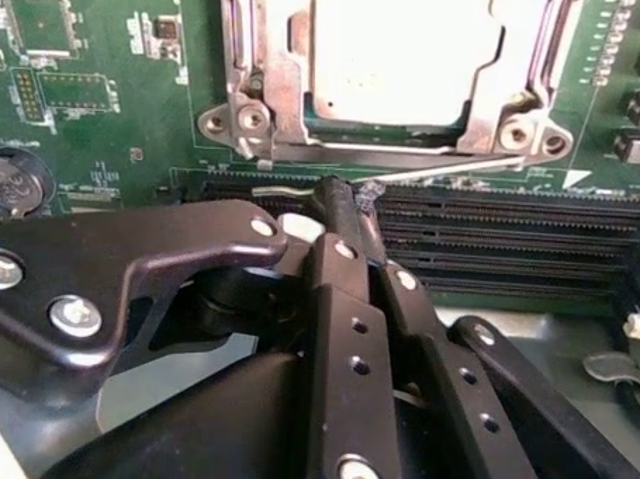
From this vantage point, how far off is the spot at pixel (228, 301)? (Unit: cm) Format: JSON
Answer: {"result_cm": 10.8}
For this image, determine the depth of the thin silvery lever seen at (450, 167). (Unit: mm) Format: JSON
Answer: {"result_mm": 159}
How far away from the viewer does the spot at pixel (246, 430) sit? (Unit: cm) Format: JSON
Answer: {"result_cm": 7.1}
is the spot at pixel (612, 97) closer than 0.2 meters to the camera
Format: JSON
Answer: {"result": true}
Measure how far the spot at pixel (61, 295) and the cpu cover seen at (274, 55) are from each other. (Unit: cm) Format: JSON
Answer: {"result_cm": 8.9}
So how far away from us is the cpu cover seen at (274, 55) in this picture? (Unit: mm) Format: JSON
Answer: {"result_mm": 138}
